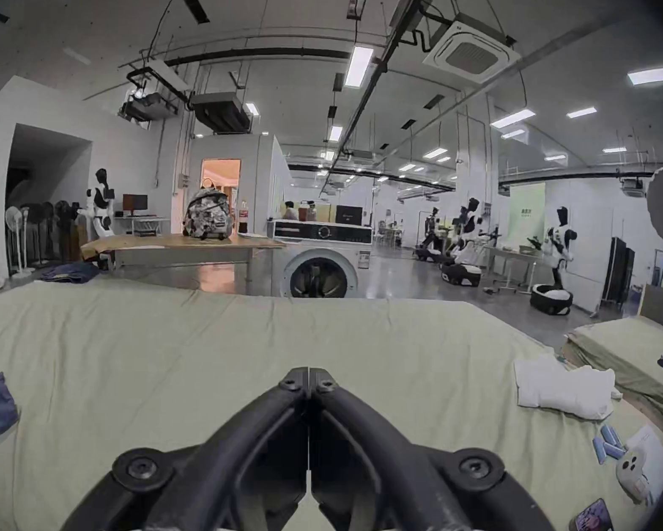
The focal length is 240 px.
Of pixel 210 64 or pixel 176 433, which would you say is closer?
pixel 176 433

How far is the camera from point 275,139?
6.040 metres

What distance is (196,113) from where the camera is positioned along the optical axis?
164.84 inches

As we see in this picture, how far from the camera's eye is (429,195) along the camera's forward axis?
23.704 feet

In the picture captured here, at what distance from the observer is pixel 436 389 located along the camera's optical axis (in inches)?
16.34

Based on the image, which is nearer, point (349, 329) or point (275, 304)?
point (349, 329)

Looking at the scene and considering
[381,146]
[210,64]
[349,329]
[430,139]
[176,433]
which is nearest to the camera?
[176,433]

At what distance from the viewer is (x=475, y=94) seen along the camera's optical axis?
4054 mm

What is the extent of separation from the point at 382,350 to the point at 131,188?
20.671ft

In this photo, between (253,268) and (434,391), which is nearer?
(434,391)

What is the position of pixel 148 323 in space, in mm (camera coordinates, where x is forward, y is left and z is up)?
(514, 494, -160)

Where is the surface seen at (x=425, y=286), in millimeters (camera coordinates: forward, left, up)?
(3880, -1585, -347)

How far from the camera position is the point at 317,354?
0.522m

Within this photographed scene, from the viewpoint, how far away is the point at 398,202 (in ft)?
25.100

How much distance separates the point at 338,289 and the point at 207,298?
2.971 feet

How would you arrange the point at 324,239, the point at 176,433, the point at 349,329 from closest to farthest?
1. the point at 176,433
2. the point at 349,329
3. the point at 324,239

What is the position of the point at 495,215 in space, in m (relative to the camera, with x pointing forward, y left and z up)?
(5.692, -4.615, 1.375)

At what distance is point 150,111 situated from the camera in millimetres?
3786

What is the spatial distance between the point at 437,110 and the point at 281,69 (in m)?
5.416

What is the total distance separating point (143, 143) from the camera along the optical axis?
424.0 cm

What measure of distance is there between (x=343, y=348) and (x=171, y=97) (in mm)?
6987

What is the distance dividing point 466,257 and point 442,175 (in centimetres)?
486.0

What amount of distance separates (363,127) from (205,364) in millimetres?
9316
